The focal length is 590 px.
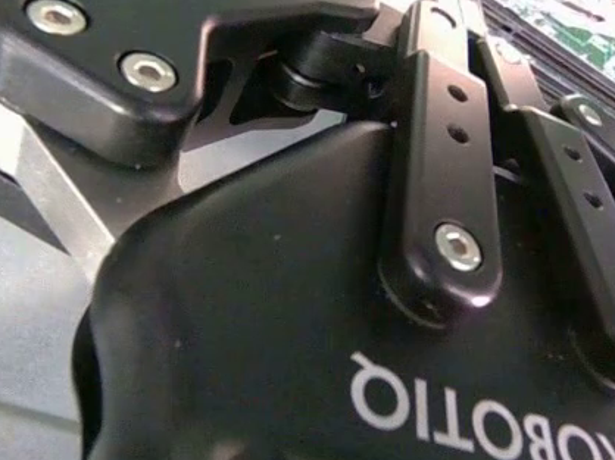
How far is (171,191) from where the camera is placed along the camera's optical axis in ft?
0.239

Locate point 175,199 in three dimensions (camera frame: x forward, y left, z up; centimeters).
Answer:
(7.2, 1.6, 0.4)

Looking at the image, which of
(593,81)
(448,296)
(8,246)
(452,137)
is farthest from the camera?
(593,81)

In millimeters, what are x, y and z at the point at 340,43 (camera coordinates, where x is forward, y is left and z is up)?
(99, -6, 32)

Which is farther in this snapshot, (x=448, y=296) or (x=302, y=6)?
(x=302, y=6)

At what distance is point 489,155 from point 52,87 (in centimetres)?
5.6

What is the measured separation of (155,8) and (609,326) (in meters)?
0.069

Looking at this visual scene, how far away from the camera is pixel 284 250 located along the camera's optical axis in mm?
63

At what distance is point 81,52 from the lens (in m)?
0.069

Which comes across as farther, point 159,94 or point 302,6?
point 302,6

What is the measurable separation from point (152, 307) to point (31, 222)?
1.58 inches

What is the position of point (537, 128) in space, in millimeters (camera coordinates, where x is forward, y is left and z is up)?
(90, -37, 16)

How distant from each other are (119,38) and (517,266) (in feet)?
0.188

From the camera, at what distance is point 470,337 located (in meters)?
0.064

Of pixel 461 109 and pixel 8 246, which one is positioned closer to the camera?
pixel 461 109

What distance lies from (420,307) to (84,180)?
0.135 ft

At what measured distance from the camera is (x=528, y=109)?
0.307 feet

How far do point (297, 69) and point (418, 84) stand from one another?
0.087 feet

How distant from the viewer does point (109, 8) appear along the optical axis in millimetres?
75

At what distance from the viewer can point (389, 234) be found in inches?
2.65

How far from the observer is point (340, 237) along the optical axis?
6.7cm

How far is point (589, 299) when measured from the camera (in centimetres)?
6.8

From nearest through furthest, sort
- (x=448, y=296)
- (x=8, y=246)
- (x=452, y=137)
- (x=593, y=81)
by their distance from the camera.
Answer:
(x=448, y=296), (x=452, y=137), (x=8, y=246), (x=593, y=81)
